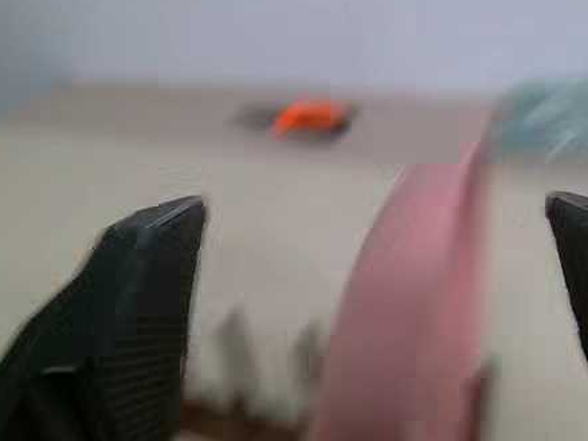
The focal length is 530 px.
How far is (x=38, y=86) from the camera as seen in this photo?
906 millimetres

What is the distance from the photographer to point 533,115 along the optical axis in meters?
0.512

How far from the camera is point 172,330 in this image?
8.1 cm

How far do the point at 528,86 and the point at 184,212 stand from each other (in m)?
0.565

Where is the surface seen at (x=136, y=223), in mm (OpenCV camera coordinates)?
(-24, 0, 81)

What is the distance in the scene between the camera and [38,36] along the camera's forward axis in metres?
0.857

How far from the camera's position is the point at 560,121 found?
49.0cm

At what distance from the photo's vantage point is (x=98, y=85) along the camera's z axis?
0.865 meters

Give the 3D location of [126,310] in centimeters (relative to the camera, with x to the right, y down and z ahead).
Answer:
(-2.1, 1.1, 6.7)

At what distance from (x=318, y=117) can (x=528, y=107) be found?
0.746ft

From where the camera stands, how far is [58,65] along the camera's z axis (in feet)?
2.853

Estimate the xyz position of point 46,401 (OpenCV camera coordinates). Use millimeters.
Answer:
(-27, 20, 60)

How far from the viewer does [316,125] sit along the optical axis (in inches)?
23.91

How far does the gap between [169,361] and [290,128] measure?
551 mm

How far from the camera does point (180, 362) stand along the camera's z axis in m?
0.084
